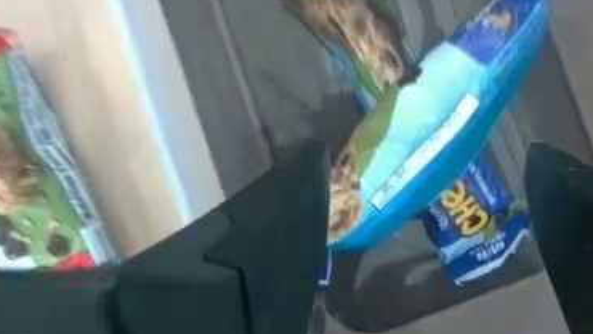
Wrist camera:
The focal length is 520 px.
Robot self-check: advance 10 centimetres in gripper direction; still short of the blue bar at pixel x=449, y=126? no
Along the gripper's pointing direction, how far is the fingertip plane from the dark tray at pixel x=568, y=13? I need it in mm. 98 millimetres ahead.
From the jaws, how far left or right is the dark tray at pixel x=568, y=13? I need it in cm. Estimate: 6.2 centimetres to the right.
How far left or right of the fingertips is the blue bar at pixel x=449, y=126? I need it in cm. Should be 1.3 centimetres to the right.
